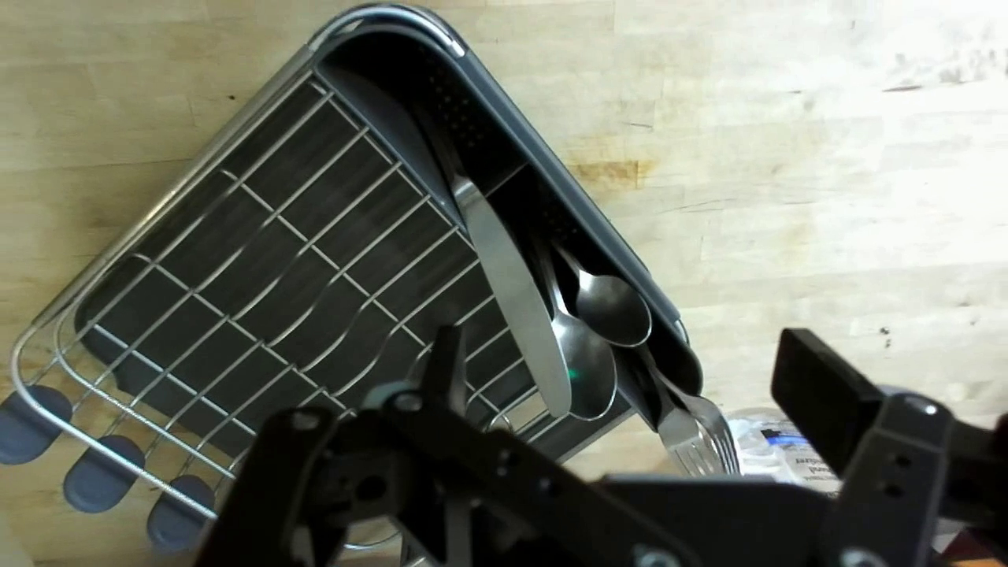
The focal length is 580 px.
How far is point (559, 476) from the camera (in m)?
0.09
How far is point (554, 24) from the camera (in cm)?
41.1
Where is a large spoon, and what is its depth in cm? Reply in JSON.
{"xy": [589, 359], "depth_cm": 30.8}
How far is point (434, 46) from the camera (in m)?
0.28
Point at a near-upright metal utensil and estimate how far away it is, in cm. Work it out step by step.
Location: (610, 305)
Edge pixels: (580, 318), (612, 275)
Size in pixels = sqrt((612 - 580)^2 + (318 - 275)^2) = 54 px
Real size ≈ 3.0 cm
Depth = focal length * real size / size in pixels = 580 * 3.0 / 54 = 32.2 cm
